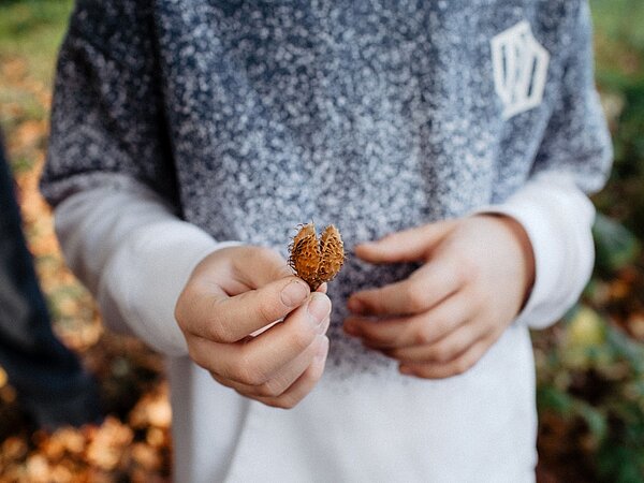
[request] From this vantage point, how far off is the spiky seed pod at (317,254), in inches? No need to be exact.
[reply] 12 in
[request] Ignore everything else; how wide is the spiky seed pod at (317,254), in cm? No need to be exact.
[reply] 2 cm
